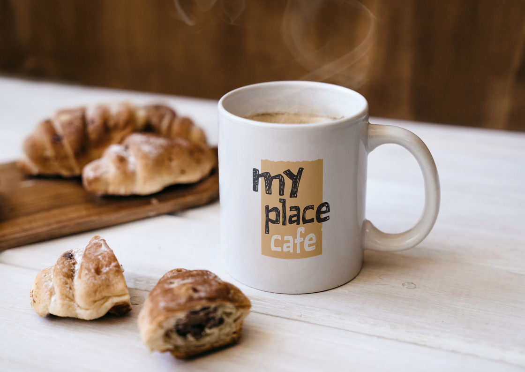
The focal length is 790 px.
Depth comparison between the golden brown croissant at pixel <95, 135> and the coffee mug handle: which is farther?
The golden brown croissant
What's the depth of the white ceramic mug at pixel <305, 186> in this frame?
41.0 cm
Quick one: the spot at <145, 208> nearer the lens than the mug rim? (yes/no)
No
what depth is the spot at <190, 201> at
54.0 cm
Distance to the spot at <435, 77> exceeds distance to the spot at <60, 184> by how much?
20.6 cm
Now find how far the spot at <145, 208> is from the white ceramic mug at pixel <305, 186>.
15.3 cm
